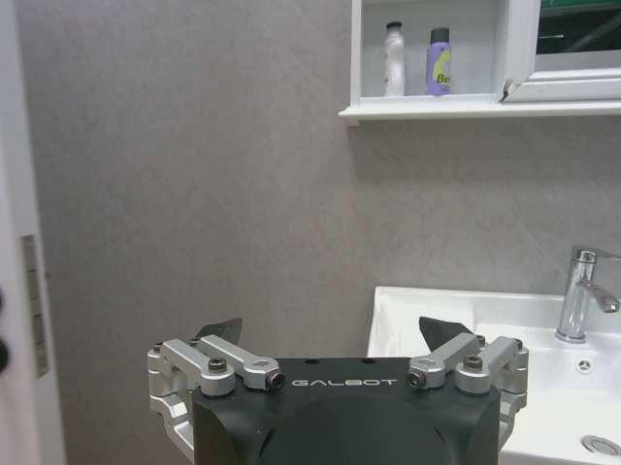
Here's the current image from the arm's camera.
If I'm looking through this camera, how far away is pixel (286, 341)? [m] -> I'd say 0.900m.
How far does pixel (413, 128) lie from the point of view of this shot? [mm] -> I'd say 782mm.
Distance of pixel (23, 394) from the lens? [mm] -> 367mm or so.
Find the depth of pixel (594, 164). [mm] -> I'd estimate 722mm.
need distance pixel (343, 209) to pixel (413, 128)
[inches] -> Just about 8.8in.
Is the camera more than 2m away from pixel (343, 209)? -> no
